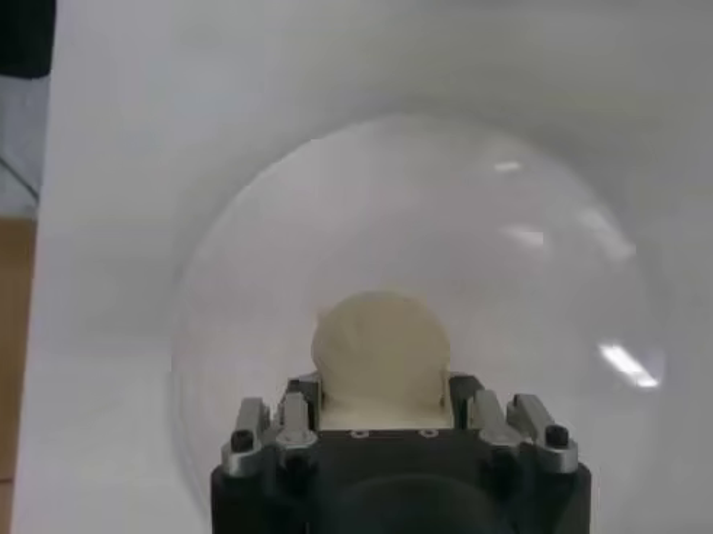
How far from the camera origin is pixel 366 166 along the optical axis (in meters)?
0.287

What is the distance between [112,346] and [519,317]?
0.845ft

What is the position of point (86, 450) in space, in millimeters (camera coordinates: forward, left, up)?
(290, 165, -113)

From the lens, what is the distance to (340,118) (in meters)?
0.304

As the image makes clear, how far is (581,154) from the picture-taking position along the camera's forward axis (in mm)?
323

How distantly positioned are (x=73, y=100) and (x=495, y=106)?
0.860 feet

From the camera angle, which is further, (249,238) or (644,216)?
(644,216)

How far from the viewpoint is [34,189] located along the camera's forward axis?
0.778m

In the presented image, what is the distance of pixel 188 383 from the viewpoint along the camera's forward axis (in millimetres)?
283

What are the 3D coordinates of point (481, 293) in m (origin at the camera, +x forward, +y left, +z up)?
(0.311, -0.081, -0.018)

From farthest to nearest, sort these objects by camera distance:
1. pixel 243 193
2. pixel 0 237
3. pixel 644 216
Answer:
pixel 0 237 → pixel 644 216 → pixel 243 193

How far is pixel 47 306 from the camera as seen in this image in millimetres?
286

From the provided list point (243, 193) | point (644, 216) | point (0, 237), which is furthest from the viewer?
point (0, 237)

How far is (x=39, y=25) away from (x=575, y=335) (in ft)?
2.816

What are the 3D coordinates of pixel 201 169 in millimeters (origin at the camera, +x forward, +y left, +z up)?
(295, 95, 60)

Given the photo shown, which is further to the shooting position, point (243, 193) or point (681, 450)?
point (681, 450)

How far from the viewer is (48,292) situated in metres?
0.286

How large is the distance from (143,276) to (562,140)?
28.6 centimetres

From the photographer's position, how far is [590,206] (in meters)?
0.299

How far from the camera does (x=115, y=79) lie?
0.288m

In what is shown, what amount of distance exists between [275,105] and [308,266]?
0.102m

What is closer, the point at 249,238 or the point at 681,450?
the point at 249,238

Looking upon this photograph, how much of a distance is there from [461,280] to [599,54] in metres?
0.182
